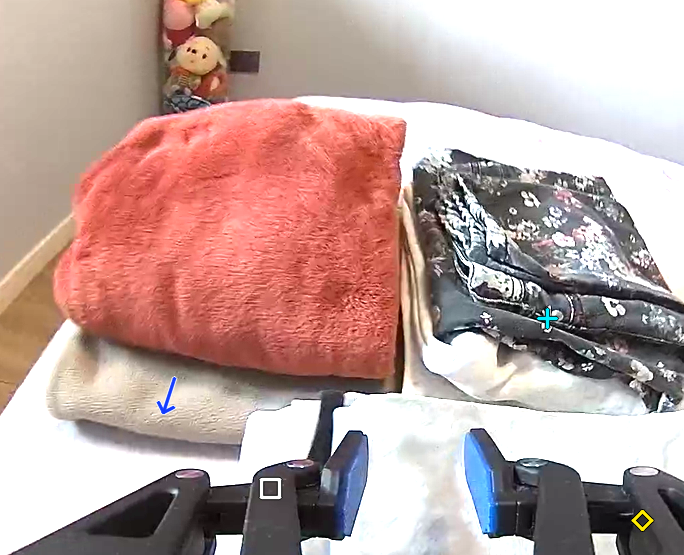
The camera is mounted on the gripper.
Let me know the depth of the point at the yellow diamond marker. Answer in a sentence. The range from the camera to the point at the yellow diamond marker is 2.7 in.
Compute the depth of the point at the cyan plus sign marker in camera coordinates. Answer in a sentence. The range from the camera to the point at the cyan plus sign marker is 12.0 in.
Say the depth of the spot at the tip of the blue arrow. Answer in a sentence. From the lens, the spot at the tip of the blue arrow is about 12.9 in away.
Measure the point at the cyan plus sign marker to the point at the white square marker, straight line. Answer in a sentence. Taking depth into account, the point at the cyan plus sign marker and the point at the white square marker are 10.3 in apart.
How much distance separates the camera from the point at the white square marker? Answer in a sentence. The point at the white square marker has a depth from the camera of 3.5 in.
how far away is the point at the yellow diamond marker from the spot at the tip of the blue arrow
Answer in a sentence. The spot at the tip of the blue arrow and the point at the yellow diamond marker are 12.4 in apart.
